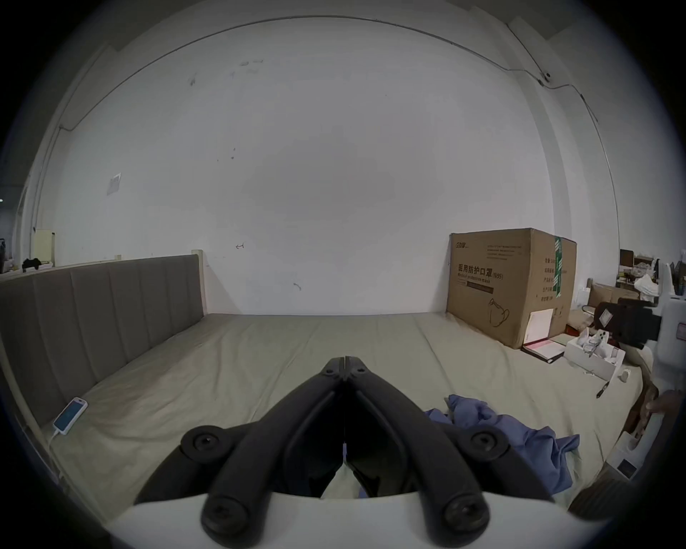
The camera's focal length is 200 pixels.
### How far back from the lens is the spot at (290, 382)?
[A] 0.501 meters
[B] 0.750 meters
[A]

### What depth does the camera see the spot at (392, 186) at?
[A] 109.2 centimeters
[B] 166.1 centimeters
[A]

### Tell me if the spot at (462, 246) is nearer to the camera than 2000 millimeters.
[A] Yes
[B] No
[A]

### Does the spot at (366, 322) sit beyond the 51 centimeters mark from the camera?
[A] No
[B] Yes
[B]

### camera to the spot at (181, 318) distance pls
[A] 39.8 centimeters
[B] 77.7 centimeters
[B]

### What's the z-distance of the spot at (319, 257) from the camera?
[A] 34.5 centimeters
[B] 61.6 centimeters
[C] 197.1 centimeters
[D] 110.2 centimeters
[D]

